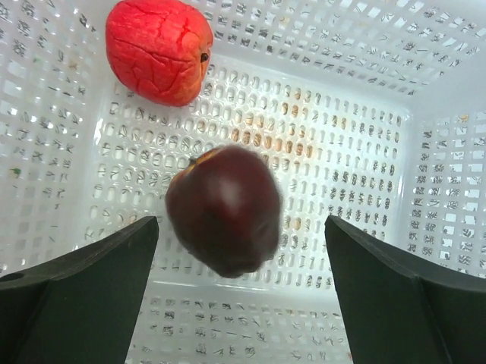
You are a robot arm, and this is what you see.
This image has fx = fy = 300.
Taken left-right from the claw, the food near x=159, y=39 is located 4.6 centimetres left.
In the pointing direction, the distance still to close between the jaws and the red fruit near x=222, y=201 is 1.7 centimetres.
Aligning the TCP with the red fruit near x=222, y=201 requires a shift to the left.
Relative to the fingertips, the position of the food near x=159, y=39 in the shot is higher.
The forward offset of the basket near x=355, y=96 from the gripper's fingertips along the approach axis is 15.3 centimetres.
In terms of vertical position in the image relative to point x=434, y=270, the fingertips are further up.
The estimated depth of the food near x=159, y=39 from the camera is 16.8 centimetres.
